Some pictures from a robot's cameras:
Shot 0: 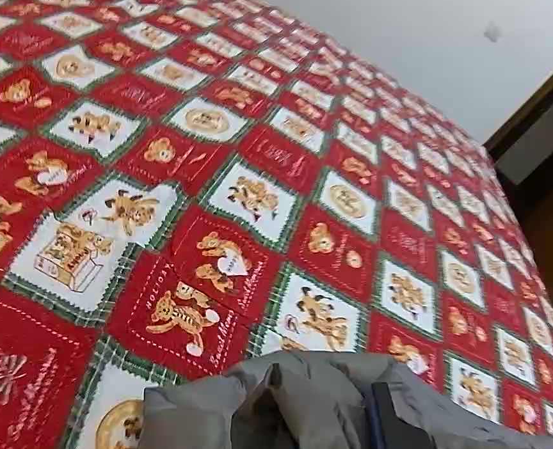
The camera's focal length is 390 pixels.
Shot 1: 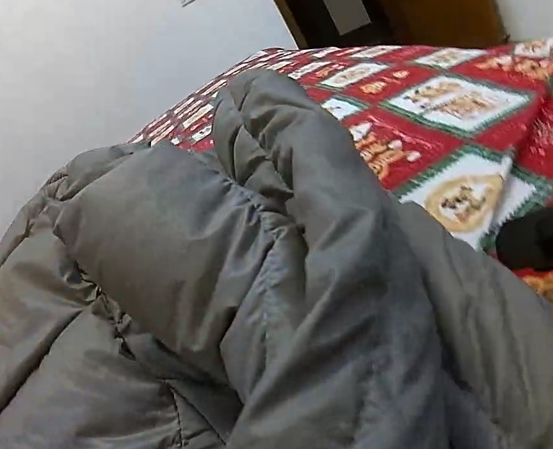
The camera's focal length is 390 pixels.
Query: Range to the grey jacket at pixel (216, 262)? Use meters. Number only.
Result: 0.124
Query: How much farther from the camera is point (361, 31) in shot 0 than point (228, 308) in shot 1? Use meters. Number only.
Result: 1.783
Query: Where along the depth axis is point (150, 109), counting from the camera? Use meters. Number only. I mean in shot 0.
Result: 0.409
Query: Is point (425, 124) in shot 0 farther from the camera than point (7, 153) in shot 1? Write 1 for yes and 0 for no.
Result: 0
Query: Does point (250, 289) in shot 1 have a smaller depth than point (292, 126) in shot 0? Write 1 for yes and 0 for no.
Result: 1
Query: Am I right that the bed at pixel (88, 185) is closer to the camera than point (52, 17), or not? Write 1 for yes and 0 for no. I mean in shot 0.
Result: 1
